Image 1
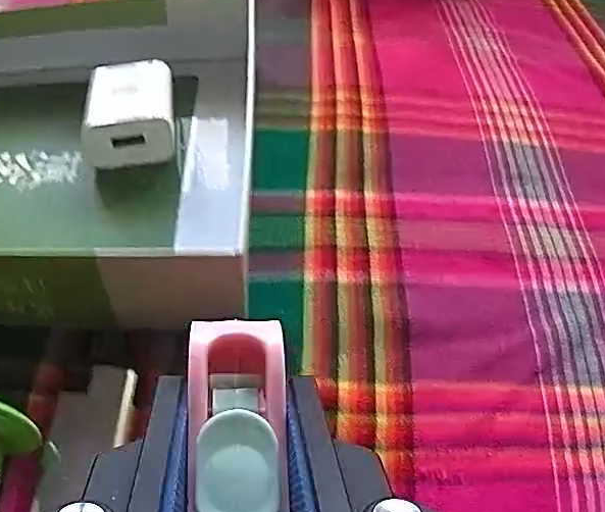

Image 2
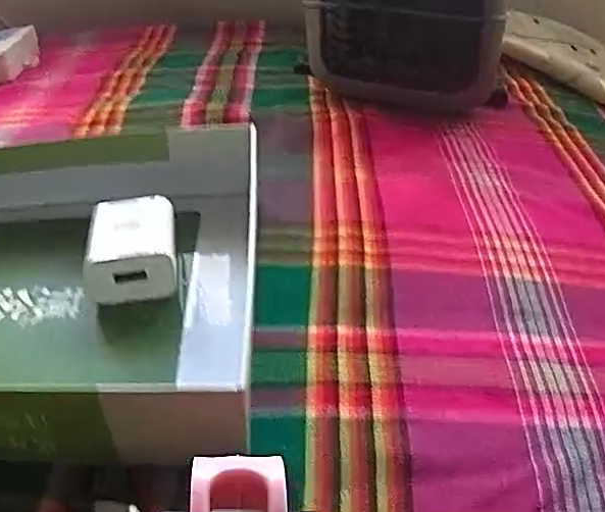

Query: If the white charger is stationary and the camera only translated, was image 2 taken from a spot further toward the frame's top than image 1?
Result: yes
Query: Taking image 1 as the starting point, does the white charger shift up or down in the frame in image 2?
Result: down
